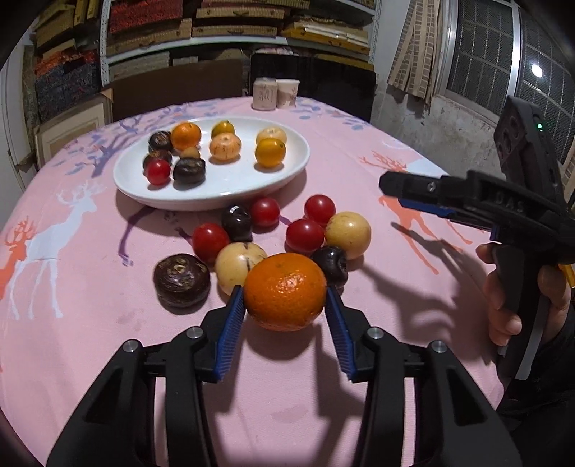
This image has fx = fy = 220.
1. gripper aperture needed for the orange at pixel (x=284, y=287)? Measure in centimetres. Format: JSON
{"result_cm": 4.2}
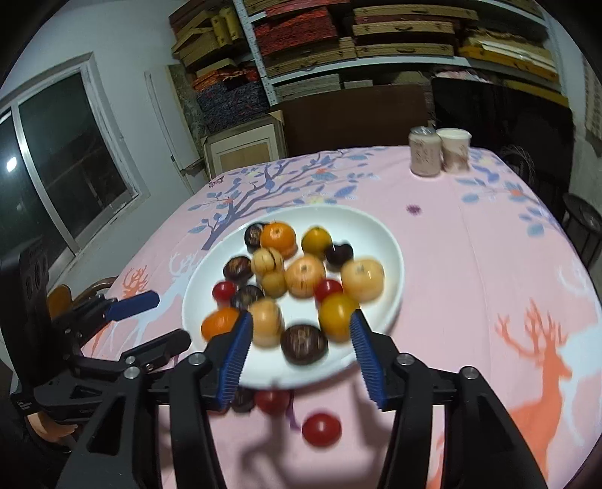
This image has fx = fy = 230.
2. gripper aperture needed for the small dark round fruit at pixel (x=304, y=343)? Measure in centimetres. Format: JSON
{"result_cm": 3.9}
